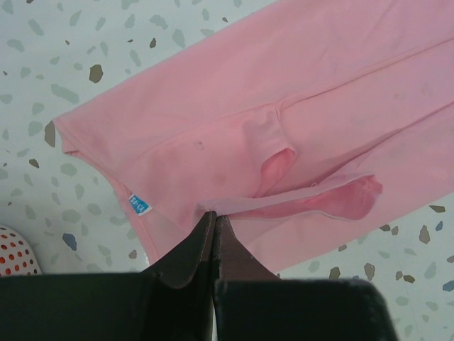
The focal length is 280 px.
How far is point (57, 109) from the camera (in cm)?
28.7
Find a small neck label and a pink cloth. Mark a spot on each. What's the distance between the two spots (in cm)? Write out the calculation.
Small neck label: at (139, 205), depth ≈ 29.2 cm
Pink cloth: at (301, 123), depth ≈ 29.0 cm
Difference across the image ≈ 19.2 cm
Depth difference = 29.2 - 29.0 = 0.2 cm
Total distance = sqrt(difference across the image^2 + depth difference^2) = sqrt(19.2^2 + 0.2^2) = 19.2 cm
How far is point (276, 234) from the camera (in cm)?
29.4
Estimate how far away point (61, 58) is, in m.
0.282
